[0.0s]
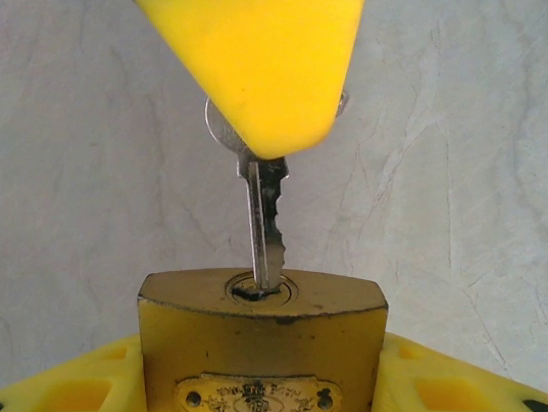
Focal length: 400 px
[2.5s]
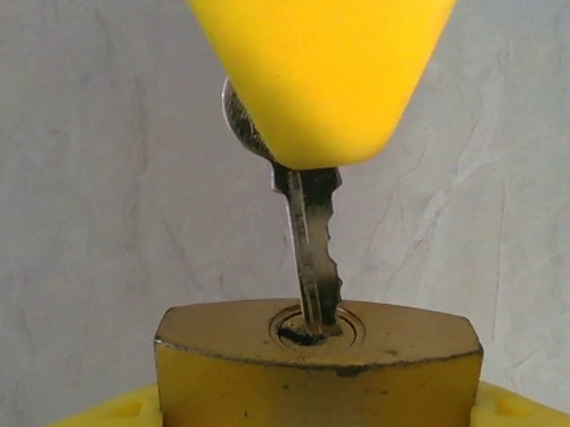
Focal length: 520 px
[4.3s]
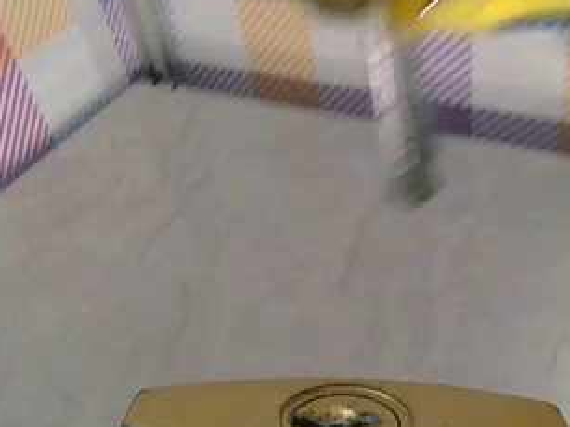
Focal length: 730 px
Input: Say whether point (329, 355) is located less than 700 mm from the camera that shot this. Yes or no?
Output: yes
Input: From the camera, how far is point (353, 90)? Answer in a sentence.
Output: It's roughly 787 mm from the lens.
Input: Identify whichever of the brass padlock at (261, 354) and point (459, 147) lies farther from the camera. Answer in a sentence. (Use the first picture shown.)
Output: Point (459, 147) is further.
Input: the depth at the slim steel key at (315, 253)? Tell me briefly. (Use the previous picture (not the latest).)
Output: Looks like 76 mm.
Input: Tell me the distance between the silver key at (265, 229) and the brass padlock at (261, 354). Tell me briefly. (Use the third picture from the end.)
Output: Around 22 mm.
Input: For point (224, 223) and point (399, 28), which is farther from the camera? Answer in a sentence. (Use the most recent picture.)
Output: Point (224, 223) is further away.
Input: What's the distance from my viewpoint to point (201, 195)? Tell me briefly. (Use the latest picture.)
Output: 652 mm from the camera.
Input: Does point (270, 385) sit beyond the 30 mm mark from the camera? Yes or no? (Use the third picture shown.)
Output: yes
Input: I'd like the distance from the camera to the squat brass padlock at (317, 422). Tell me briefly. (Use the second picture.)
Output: 72 mm from the camera.
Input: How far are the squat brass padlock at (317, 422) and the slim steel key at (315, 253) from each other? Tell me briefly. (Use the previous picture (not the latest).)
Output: About 23 mm apart.
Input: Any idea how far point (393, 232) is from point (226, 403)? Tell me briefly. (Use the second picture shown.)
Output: roughly 283 mm
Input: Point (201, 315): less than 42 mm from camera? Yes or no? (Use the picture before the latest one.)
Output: no
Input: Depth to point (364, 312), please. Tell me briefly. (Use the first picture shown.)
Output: Maybe 72 mm.
